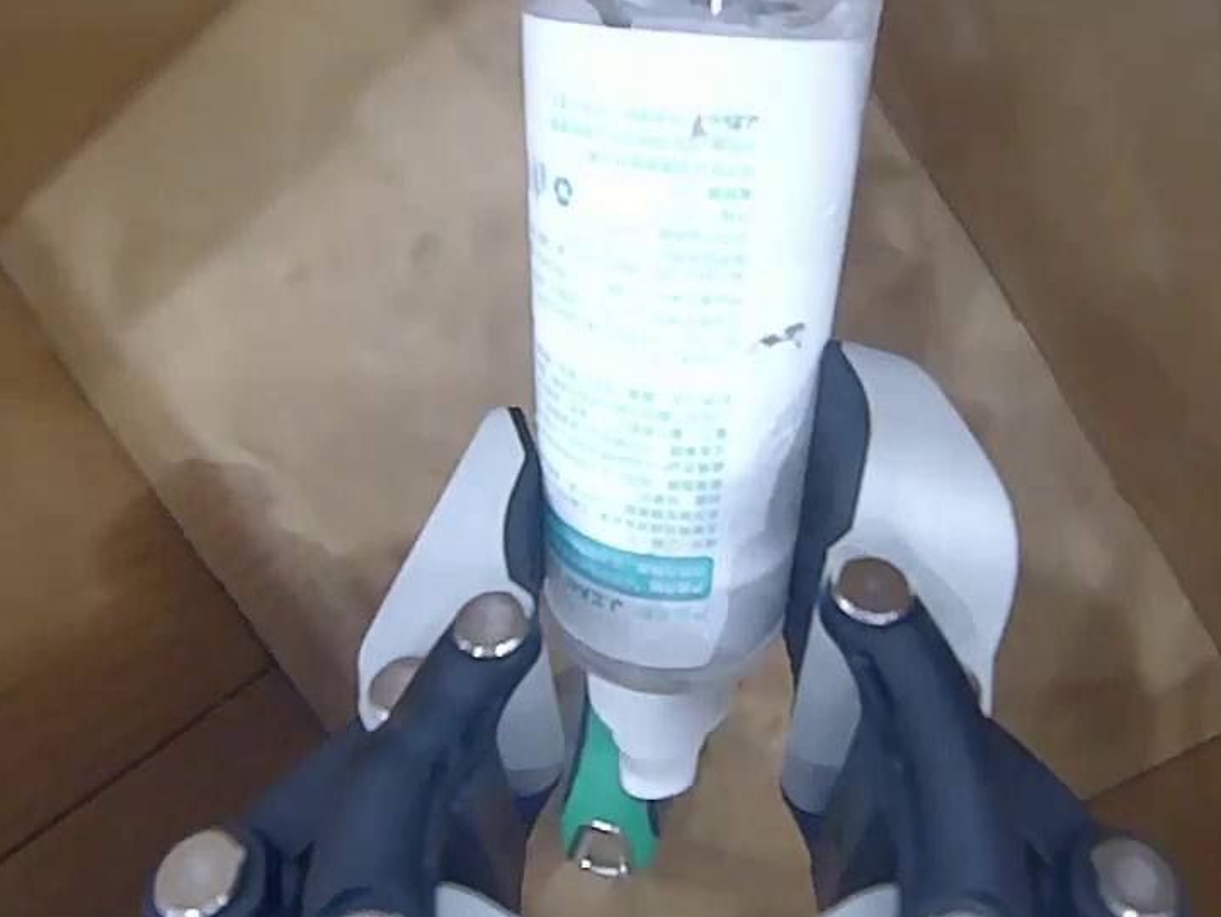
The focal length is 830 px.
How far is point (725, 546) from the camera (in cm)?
10.8
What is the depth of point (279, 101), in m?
0.208
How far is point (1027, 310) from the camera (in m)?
0.176
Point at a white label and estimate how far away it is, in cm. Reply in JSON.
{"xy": [694, 169], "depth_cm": 9.4}
